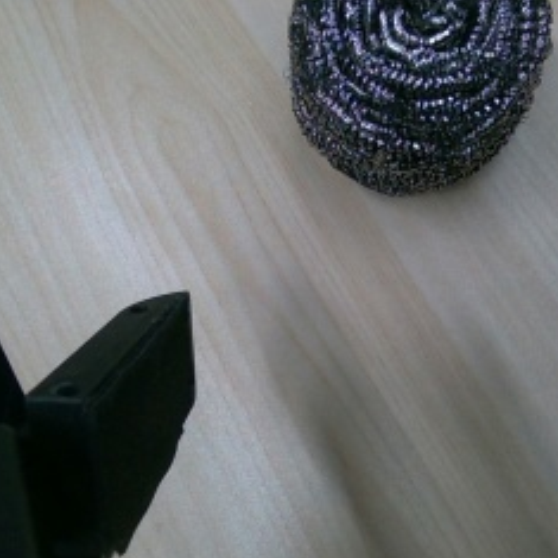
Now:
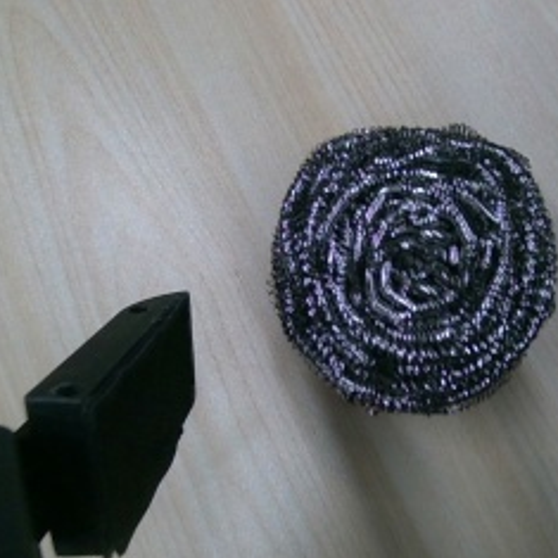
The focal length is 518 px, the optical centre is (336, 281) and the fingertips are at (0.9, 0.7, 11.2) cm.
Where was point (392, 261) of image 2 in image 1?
[403, 6]
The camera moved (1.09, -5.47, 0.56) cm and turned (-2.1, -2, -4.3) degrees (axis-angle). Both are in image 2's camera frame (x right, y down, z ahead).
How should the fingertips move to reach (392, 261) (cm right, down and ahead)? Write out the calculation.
Same point in image 1: (403, 6)
Lens distortion: small
Without the rotation = (403, 6) rotated by (2.1, 2, 4.3) degrees = (445, -14)
Disparity in y = -14 - 261 = -275 px
Pixels from centre = -14 - 281 = -295 px
Depth = (focal length * move down - pixels from centre * move ahead) / disparity = (518 * (-5.47) - (-295) * 0.56) / (-275) = (-2833.46 - (-165.2)) / (-275) = -2668.26 / (-275) = 9.7 cm
Right of the camera = (x - centre x) * depth / focal length = (392 - 336) * 9.7 / 518 = 1.0 cm
Down from the camera = (y - centre y) * depth / focal length = (261 - 281) * 9.7 / 518 = -0.4 cm
From the fingertips = (right, down, depth) - fingertips = (1.0, -0.4, 9.7) - (0.9, 0.7, 11.2) = (0.1, -1.1, -1.5) cm
Would the fingertips close on that exact spot? maybe
